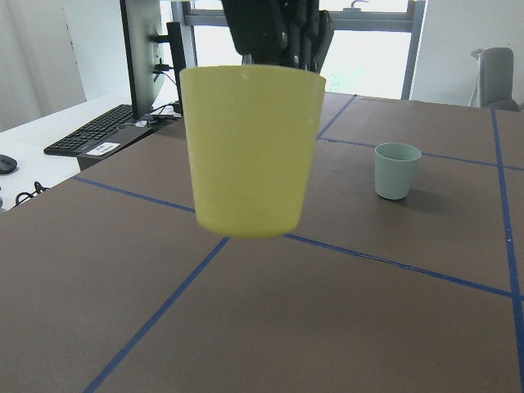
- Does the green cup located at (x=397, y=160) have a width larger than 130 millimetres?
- No.
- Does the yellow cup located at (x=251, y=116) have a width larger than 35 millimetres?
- Yes.
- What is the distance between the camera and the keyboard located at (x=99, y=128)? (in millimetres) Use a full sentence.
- Seen from the camera, the keyboard located at (x=99, y=128) lies at a depth of 1245 millimetres.
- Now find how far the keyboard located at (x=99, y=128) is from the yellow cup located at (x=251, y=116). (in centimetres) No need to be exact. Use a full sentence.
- The estimated distance from the keyboard located at (x=99, y=128) to the yellow cup located at (x=251, y=116) is 122 centimetres.
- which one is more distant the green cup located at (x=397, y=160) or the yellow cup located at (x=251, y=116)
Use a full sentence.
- Ranking the green cup located at (x=397, y=160) and the yellow cup located at (x=251, y=116) by depth, the farther comes out as the green cup.
